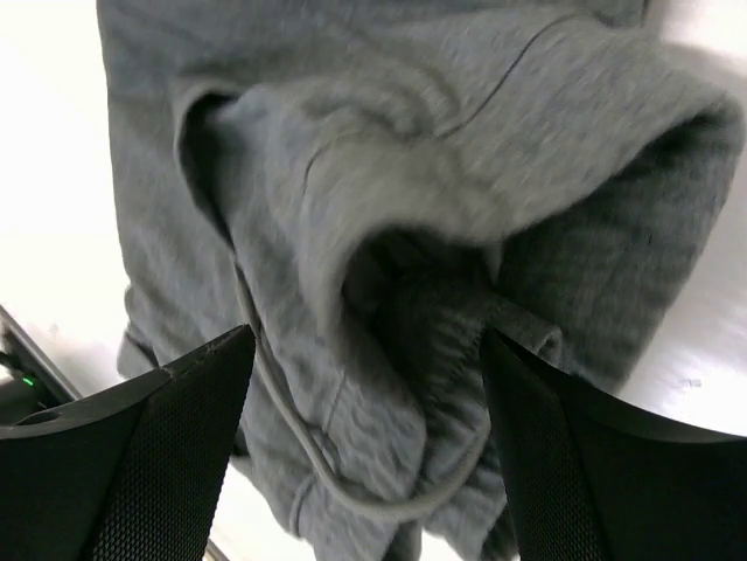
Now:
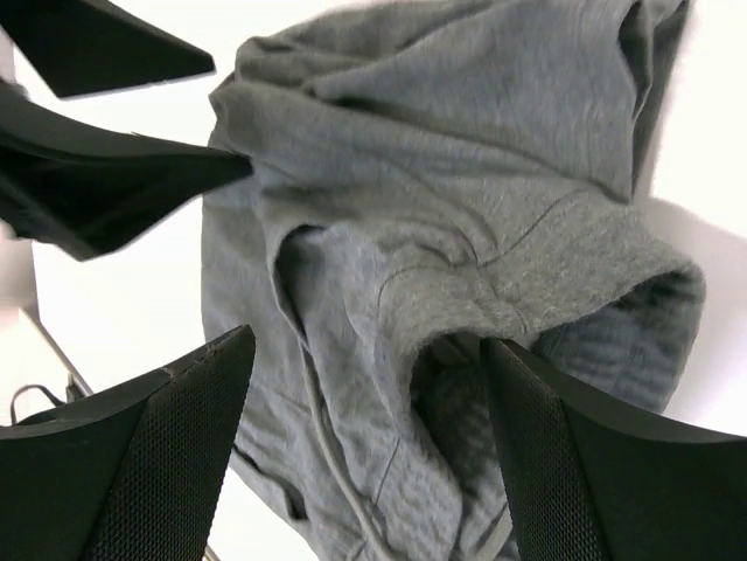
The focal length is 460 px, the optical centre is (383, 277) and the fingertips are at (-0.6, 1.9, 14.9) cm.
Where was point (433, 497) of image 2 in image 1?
[392, 422]
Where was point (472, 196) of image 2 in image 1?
[427, 48]
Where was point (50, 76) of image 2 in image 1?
out of view
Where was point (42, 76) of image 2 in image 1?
out of view
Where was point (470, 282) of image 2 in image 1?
[427, 161]
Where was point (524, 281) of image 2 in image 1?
[497, 156]
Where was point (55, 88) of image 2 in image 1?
out of view
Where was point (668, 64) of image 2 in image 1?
out of view
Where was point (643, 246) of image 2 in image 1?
[655, 83]
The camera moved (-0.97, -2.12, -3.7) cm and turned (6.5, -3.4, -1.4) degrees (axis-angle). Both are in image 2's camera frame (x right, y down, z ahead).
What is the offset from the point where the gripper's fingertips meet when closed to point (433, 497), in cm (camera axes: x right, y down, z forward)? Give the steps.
In image 1: (392, 422)
Lens distortion: small
Without the rotation = (392, 422) rotated by (-6.5, 3.4, 1.4) degrees = (416, 483)
Parallax in x = 416 - 433 = -17 px
Pixels from centre = 416 - 383 = 33 px
Depth = (focal length · move right - pixels from centre · move ahead) / parallax = (460 · (-0.97) - 33 · (-3.7)) / (-17) = (-446.2 - (-122.1)) / (-17) = -324.1 / (-17) = 19.1 cm
Right of the camera = (x - centre x) · depth / focal length = (433 - 383) · 19.1 / 460 = 2.1 cm
Down from the camera = (y - centre y) · depth / focal length = (497 - 277) · 19.1 / 460 = 9.1 cm
From the fingertips = (right, down, depth) - fingertips = (2.1, 9.1, 19.1) - (-0.6, 1.9, 14.9) = (2.7, 7.2, 4.2) cm
Between the fingers? no
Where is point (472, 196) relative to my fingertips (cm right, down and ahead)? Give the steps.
In image 1: (427, 48)
Lens distortion: small
Without the rotation = (427, 48) rotated by (-6.5, 3.4, 1.4) degrees = (457, 110)
Parallax in y = 110 - 196 = -86 px
Pixels from centre = 110 - 277 = -167 px
Depth = (focal length · move down - pixels from centre · move ahead) / parallax = (460 · (-2.12) - (-167) · (-3.7)) / (-86) = (-975.2 - 617.9) / (-86) = -1593.1 / (-86) = 18.5 cm
Right of the camera = (x - centre x) · depth / focal length = (472 - 383) · 18.5 / 460 = 3.6 cm
Down from the camera = (y - centre y) · depth / focal length = (196 - 277) · 18.5 / 460 = -3.3 cm
From the fingertips = (right, down, depth) - fingertips = (3.6, -3.3, 18.5) - (-0.6, 1.9, 14.9) = (4.2, -5.2, 3.6) cm
Between the fingers? no
